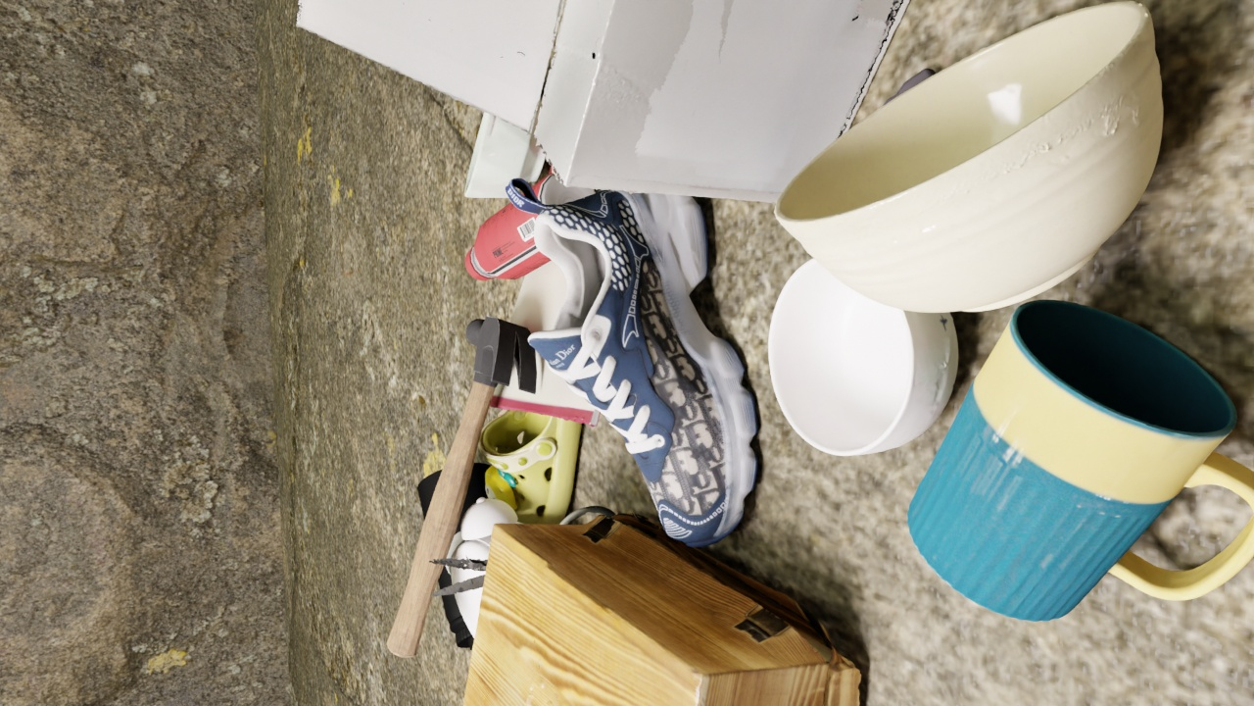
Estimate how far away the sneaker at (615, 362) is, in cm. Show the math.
Opposite edges: (590, 193), (692, 545)
Real size across the line of sight ≈ 24.8 cm
Apparent size = sqrt((692 - 590)^2 + (545 - 193)^2) = 366 px
Focal length ≈ 900 px
Depth = focal length * real size / apparent size = 900 * 24.8 / 366 = 61.0 cm
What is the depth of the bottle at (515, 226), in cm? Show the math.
Opposite edges: (554, 174), (487, 280)
Real size across the line of sight ≈ 11.3 cm
Apparent size = sqrt((554 - 487)^2 + (280 - 174)^2) = 125 px
Depth = focal length * real size / apparent size = 900 * 11.3 / 125 = 81.4 cm
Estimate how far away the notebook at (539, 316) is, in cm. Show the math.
Opposite edges: (550, 261), (550, 415)
Real size across the line of sight ≈ 13.2 cm
Apparent size = 415 - 261 = 154 px
Depth = focal length * real size / apparent size = 900 * 13.2 / 154 = 77.1 cm
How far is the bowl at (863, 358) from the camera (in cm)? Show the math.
Opposite edges: (820, 265), (820, 451)
Real size across the line of sight ≈ 9.6 cm
Apparent size = 451 - 265 = 186 px
Depth = focal length * real size / apparent size = 900 * 9.6 / 186 = 46.5 cm
